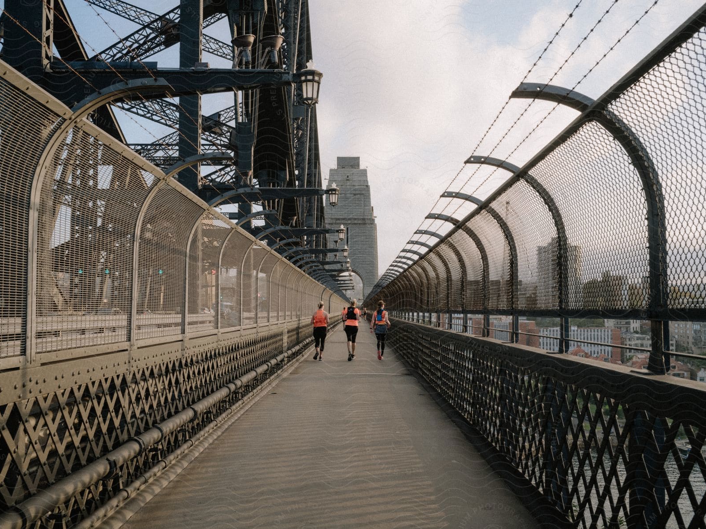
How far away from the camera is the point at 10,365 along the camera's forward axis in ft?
10.1

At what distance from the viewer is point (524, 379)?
4.78 m

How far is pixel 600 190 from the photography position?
3987 millimetres

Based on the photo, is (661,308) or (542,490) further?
(542,490)

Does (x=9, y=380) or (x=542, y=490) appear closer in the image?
(x=9, y=380)

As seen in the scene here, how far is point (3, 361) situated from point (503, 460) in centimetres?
388

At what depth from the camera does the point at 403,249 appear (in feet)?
63.5

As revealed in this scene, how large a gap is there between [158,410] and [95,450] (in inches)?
63.1

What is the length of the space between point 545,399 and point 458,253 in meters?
6.43

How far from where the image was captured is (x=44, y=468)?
3.30 m

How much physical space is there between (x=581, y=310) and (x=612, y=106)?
5.07 feet

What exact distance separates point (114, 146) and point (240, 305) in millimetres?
5965

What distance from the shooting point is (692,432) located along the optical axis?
240 cm

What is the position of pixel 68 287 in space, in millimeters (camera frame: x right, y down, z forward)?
(-1807, 146, 3834)

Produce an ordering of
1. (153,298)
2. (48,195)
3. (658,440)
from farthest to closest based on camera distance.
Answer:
(153,298) → (48,195) → (658,440)

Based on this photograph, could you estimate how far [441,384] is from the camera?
31.3 ft

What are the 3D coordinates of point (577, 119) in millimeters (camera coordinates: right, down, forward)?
(1452, -938, 3907)

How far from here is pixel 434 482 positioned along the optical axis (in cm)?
476

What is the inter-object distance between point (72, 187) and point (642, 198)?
11.0ft

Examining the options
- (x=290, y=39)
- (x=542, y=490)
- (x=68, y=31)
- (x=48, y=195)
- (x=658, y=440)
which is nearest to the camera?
(x=658, y=440)

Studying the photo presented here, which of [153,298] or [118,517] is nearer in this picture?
[118,517]

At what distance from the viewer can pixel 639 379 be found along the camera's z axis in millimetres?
2831

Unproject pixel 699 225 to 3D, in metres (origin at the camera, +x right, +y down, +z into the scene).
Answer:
(1.54, -0.17, 2.68)
